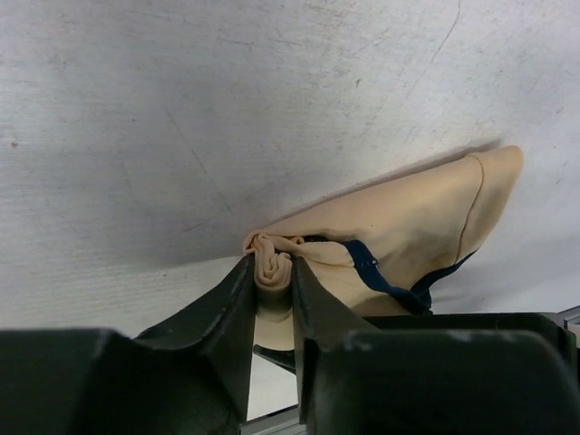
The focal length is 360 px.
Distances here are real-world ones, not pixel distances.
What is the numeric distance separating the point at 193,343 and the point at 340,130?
10.0cm

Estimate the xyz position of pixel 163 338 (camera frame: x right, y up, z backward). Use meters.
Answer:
(-0.024, -0.023, -0.068)

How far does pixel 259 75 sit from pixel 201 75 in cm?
1.8

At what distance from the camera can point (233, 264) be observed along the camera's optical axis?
160 millimetres

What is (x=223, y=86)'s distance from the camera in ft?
0.353

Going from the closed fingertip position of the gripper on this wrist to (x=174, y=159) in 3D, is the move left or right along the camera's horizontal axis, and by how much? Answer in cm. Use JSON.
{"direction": "left", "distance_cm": 3.2}

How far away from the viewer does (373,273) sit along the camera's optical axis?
0.173m

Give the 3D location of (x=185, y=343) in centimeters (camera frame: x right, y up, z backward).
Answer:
(-1.9, -2.2, -6.5)

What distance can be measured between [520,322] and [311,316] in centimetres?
10.7

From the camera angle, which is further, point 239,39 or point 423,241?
point 423,241

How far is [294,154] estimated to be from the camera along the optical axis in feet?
0.442

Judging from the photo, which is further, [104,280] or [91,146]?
[104,280]

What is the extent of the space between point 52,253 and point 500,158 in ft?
0.647

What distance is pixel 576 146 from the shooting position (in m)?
0.215

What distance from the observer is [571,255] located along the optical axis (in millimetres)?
350

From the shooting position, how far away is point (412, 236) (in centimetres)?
18.9

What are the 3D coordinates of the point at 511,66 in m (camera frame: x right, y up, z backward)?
(0.095, 0.066, -0.150)

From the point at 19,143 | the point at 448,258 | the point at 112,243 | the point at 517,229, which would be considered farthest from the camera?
the point at 517,229

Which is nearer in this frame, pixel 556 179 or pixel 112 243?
pixel 112 243

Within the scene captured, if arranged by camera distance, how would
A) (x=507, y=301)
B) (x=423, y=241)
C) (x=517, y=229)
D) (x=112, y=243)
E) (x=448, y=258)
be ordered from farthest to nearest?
(x=507, y=301), (x=517, y=229), (x=448, y=258), (x=423, y=241), (x=112, y=243)

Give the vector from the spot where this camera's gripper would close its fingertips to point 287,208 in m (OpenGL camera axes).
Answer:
(0.005, 0.022, -0.002)

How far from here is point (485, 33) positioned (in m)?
0.133

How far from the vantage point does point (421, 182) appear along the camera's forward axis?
16.8cm

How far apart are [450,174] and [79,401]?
174mm

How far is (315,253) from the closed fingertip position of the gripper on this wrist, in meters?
0.018

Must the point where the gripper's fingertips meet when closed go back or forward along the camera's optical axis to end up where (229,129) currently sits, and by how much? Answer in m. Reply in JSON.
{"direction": "back", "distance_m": 0.032}

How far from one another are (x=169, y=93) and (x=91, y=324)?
104 millimetres
